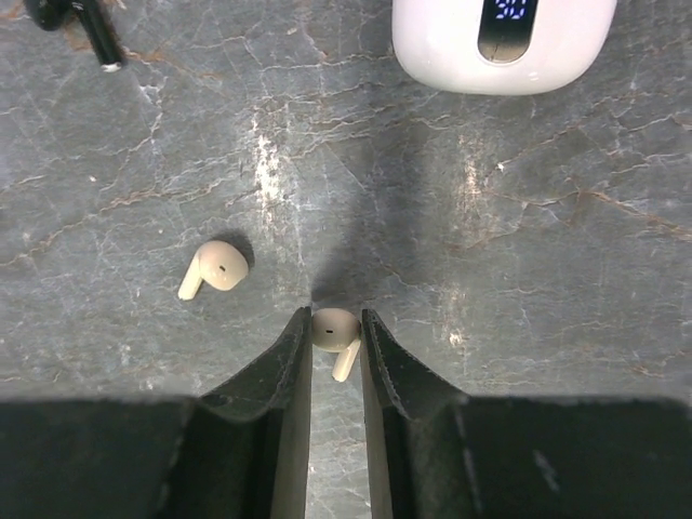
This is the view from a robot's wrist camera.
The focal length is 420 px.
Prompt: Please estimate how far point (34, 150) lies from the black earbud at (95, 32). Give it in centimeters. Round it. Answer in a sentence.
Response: I'd say 5 centimeters.

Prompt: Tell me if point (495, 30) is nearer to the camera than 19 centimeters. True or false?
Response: true

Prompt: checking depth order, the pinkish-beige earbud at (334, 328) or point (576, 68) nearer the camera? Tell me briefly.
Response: Point (576, 68), by the look of it.

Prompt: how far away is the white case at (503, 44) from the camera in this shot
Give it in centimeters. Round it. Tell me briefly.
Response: Close to 10 centimeters.

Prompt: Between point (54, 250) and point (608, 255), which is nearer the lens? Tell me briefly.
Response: Point (608, 255).

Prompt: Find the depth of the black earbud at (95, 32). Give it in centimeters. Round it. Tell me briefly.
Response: Roughly 13 centimeters from the viewpoint.

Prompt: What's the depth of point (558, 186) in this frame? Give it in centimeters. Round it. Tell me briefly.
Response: About 13 centimeters.

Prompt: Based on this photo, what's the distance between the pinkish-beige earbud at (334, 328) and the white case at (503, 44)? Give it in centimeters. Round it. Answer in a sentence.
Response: My estimate is 10 centimeters.

